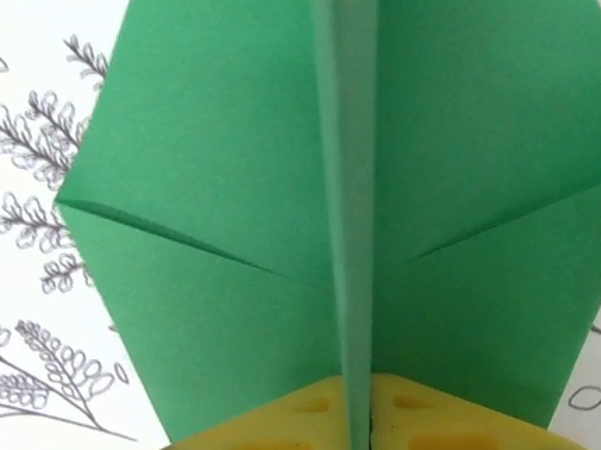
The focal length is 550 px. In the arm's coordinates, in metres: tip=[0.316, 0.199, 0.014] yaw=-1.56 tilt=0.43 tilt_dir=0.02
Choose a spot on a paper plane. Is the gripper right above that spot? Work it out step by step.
Paper plane: at (365, 165)
Spot straight below the gripper: (361, 398)
Gap right in the image ≈ 0.001 m
Gap up in the image ≈ 0.040 m
Image right, in the arm's axes = (cos(yaw), sin(yaw)) = (cos(-1.56), sin(-1.56)) = (0.011, -1.000)
Image up, in the arm's axes = (-sin(yaw), cos(yaw)) = (1.000, 0.011)
Move = gap right × image right + gap up × image up = 0.001 × (0.011, -1.000) + 0.040 × (1.000, 0.011) = (0.040, -0.001) m
Goal = tip + move = (0.316, 0.199) + (0.040, -0.001) = (0.356, 0.198) m
Distance to move = √(0.040² + (-0.001)²) = 0.040 m
Lined up (within 0.02 m)? 0.040 ≥ 0.02, so no
